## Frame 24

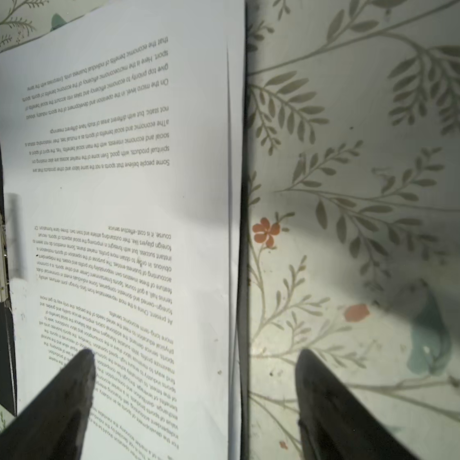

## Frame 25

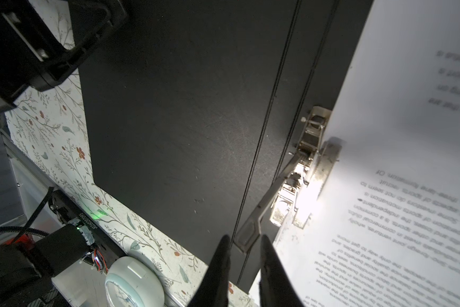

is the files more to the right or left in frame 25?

right

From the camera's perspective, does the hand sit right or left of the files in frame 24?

right

